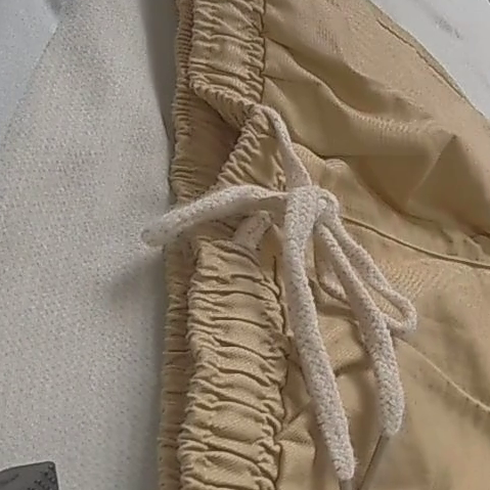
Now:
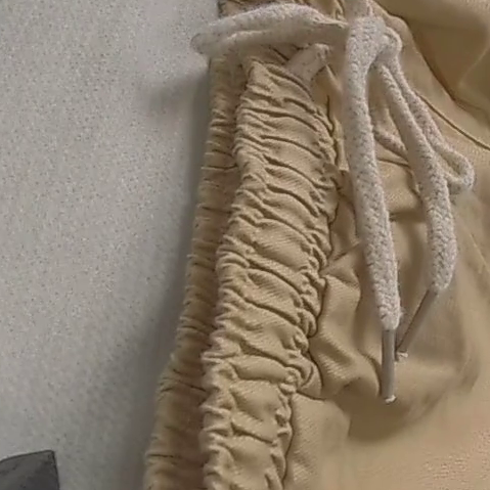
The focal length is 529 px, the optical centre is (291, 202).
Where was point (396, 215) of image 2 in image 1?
[344, 370]
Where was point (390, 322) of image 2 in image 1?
[345, 473]
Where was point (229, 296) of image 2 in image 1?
[190, 483]
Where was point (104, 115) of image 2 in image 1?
[70, 320]
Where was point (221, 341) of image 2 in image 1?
out of view
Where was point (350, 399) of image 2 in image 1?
out of view
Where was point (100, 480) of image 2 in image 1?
out of view
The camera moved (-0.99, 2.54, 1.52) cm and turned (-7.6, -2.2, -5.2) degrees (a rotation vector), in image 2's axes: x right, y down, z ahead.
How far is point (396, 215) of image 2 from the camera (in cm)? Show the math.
Match in image 1: (344, 370)
Lens distortion: small
Corrected for the turn = (344, 370) rotated by (7.6, 2.2, 5.2) degrees = (351, 301)
Parallax in y = 301 - 215 = 86 px
Pixels from centre = 301 - 202 = 99 px
Depth = (focal length * move down - pixels from centre * move ahead) / parallax = (529 * 2.54 - 99 * 1.52) / 86 = (1343.66 - 150.48) / 86 = 1193.18 / 86 = 13.9 cm
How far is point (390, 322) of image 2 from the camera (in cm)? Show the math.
Match in image 1: (345, 473)
Lens distortion: too large to triangulate
Estimated depth ≈ 12.2 cm
